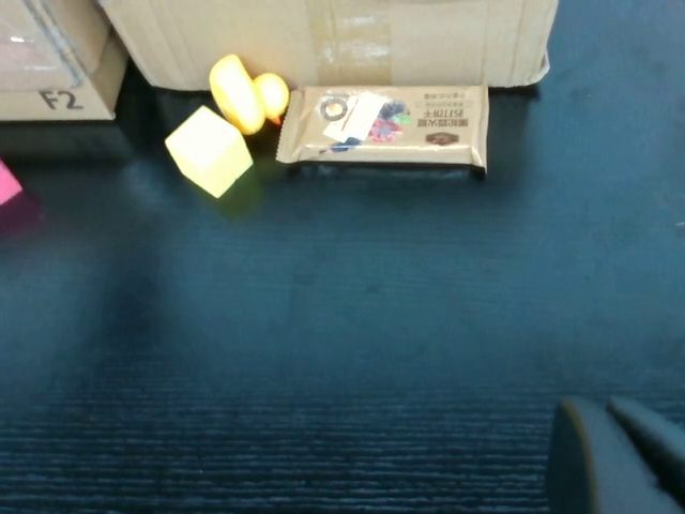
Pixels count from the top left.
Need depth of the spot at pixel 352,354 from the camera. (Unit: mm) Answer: Approx. 372 millimeters.
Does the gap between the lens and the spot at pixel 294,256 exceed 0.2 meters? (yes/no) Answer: Yes.
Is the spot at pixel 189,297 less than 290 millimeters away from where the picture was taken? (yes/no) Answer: No.
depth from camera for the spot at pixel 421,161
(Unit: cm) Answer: Approx. 42.1 centimeters.
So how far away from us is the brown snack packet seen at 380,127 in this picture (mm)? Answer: Approx. 424 millimeters.
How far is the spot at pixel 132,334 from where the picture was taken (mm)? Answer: Approx. 394 millimeters.
